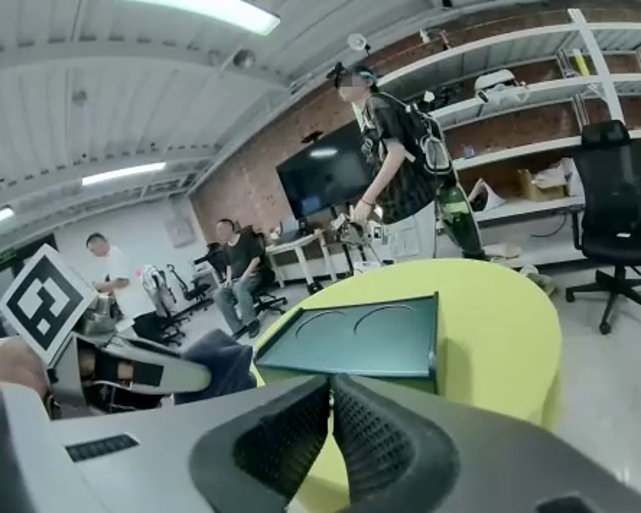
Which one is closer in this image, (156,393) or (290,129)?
(156,393)

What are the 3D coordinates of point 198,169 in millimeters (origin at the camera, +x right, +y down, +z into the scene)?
(-2667, -1907, 4342)

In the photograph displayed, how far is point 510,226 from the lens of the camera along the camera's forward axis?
183.5cm

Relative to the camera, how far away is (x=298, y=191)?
2.68 meters

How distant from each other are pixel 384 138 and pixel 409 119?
0.18m

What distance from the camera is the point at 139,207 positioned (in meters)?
4.23

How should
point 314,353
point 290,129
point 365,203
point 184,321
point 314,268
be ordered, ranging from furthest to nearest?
point 184,321 > point 314,268 > point 290,129 > point 365,203 > point 314,353

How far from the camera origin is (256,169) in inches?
140.73

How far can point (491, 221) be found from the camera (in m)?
1.95

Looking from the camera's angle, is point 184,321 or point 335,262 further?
point 184,321

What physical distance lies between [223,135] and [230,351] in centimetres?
450.7

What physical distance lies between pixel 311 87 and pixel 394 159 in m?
2.39

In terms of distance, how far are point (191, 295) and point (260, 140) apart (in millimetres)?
3567

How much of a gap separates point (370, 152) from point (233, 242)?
6.945 ft

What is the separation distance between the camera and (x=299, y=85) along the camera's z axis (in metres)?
2.54

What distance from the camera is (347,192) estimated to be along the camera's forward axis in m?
2.33

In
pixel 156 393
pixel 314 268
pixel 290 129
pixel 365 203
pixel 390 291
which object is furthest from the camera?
pixel 314 268

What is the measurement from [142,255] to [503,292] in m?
5.84

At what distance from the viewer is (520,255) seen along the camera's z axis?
143.5 cm

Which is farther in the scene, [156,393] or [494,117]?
[494,117]

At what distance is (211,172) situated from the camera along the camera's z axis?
416.1 cm

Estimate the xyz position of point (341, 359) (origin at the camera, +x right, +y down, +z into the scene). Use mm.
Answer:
(24, 123, 245)

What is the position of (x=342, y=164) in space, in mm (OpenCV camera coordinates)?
(230, -980, 2226)
